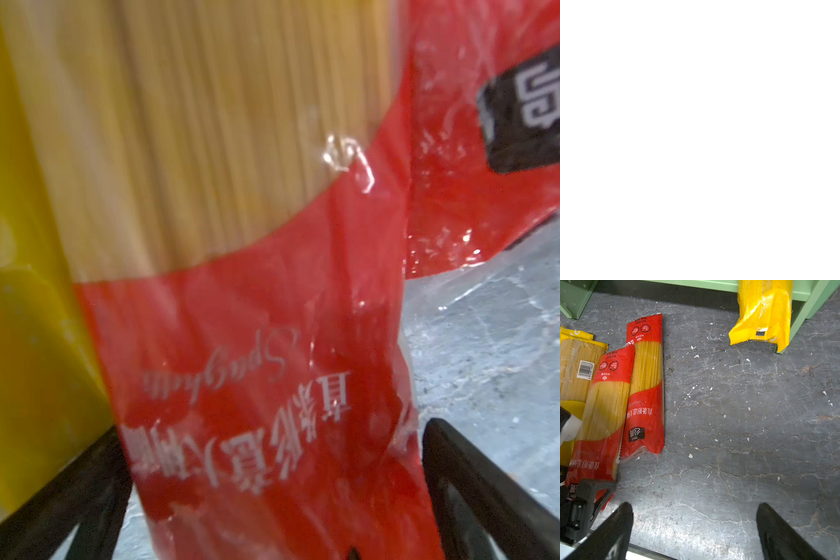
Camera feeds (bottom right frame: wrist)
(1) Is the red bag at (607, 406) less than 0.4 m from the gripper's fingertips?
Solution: yes
